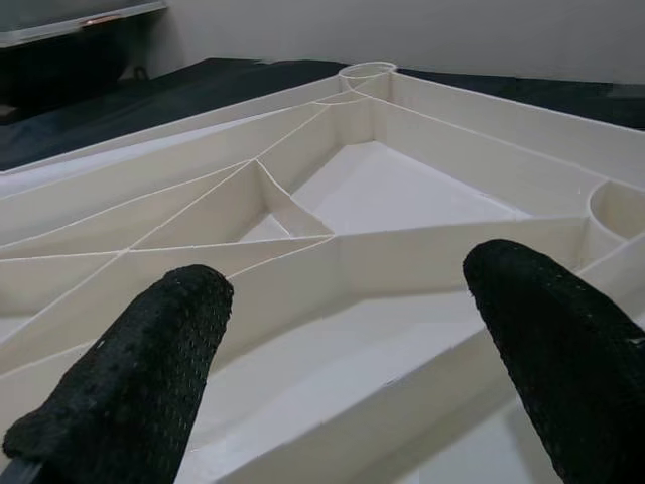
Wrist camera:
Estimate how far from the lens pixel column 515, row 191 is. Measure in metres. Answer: roughly 0.236 m
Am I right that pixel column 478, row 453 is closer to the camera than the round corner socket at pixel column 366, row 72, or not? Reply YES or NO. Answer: YES
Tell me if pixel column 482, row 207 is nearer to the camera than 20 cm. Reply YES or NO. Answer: NO
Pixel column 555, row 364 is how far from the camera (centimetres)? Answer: roughly 7.0 cm
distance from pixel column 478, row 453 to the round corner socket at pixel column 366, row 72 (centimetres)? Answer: roughly 34.4 cm
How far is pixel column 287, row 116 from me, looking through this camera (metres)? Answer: roughly 0.321 m
